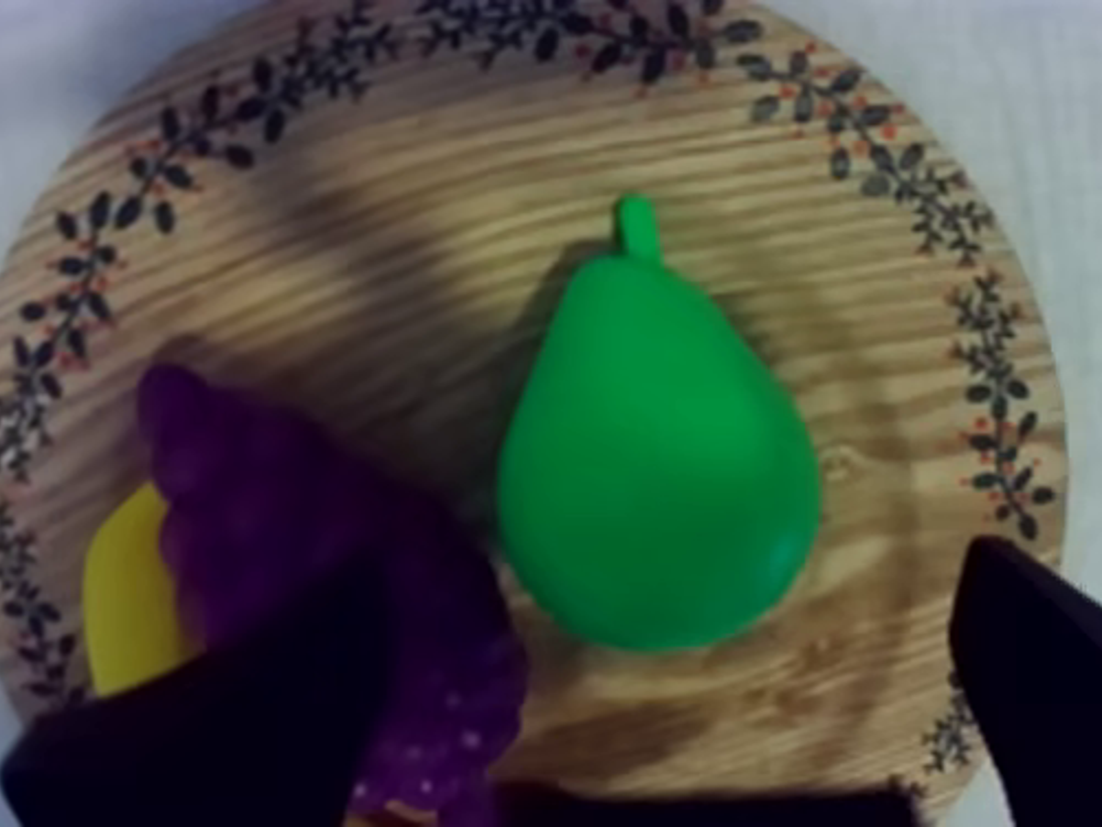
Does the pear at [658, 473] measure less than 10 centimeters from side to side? Yes.
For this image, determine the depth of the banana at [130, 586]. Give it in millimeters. 174 millimeters.
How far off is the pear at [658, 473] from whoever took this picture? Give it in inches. 6.5 inches.
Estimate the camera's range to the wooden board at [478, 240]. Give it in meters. 0.199 meters.
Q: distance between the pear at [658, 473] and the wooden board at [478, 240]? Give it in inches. 3.0 inches.
